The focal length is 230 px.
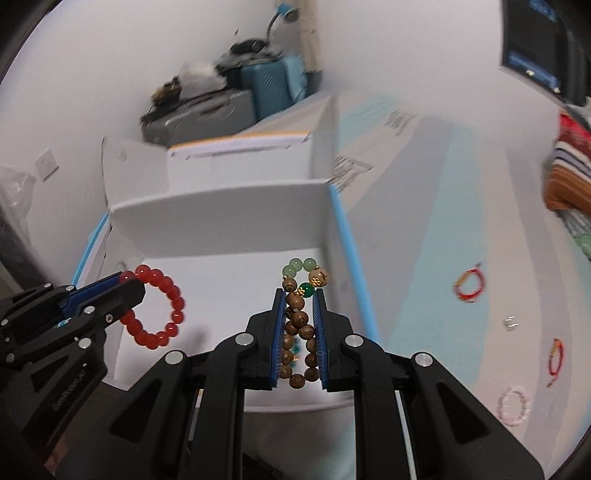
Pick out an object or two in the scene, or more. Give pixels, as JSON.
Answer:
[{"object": "pink bead bracelet", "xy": [514, 406]}, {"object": "brown wooden bead bracelet", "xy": [299, 325]}, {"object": "red cord bracelet", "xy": [469, 286]}]

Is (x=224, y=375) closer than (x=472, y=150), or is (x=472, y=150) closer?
(x=224, y=375)

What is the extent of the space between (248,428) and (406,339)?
0.218m

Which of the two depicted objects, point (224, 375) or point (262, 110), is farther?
point (262, 110)

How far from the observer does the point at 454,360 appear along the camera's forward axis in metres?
0.217

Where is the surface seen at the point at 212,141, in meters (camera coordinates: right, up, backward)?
(-0.200, 0.222, -0.448)

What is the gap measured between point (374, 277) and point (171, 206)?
29.9cm

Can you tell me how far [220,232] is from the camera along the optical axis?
307 mm

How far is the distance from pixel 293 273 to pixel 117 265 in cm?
31.3

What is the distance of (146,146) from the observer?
35.1cm

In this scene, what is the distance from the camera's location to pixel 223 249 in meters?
0.333

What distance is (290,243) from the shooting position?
0.334 meters

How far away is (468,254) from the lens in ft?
1.103

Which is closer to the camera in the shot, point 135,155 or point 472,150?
point 135,155

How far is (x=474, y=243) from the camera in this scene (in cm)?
35.6

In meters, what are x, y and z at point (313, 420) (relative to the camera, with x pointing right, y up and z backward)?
(0.013, -0.195, -0.191)

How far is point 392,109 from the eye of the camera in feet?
2.874

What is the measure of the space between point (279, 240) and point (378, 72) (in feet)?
3.664
